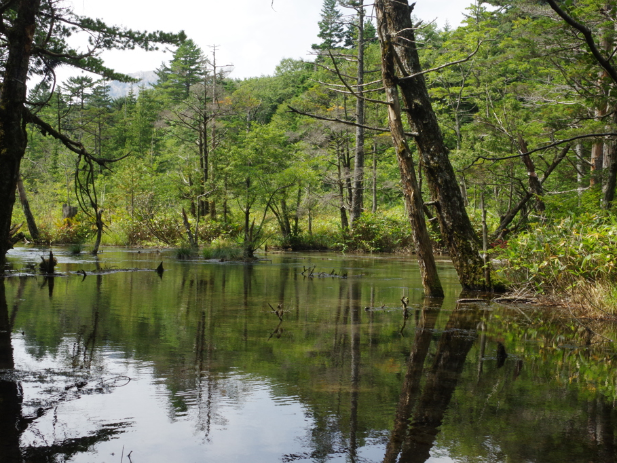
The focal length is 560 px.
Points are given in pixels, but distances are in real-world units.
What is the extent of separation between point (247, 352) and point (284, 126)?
40.1 metres

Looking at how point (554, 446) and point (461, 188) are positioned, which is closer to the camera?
point (554, 446)

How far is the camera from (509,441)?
2.99 meters

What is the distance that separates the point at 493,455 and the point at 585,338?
355 cm

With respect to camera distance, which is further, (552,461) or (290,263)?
(290,263)

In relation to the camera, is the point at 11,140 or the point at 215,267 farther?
the point at 215,267

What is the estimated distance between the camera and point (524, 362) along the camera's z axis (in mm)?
4715

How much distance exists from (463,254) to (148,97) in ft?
164

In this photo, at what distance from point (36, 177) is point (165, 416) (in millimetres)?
42927

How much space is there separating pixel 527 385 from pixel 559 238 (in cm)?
465

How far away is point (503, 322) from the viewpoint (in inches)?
272

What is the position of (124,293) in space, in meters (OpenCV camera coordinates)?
(-2.85, 0.96, 8.78)

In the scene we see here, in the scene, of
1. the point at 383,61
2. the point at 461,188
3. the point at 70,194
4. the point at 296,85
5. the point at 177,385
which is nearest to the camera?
the point at 177,385

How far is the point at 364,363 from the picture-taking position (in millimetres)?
4583

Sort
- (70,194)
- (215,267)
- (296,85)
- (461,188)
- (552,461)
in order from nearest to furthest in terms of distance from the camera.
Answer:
(552,461) → (215,267) → (461,188) → (70,194) → (296,85)

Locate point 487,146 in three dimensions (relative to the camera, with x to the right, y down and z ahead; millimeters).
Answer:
(6726, -3173, 21159)

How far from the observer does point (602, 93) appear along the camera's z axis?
10659 millimetres

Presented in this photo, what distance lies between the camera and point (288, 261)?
1815 cm

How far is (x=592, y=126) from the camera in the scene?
11.1m

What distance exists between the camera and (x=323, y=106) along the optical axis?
2779 centimetres

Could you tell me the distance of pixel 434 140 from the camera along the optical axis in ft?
29.5

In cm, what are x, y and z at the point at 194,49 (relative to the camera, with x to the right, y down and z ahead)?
(-1155, -1845, 5726)

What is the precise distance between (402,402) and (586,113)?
36.0 ft
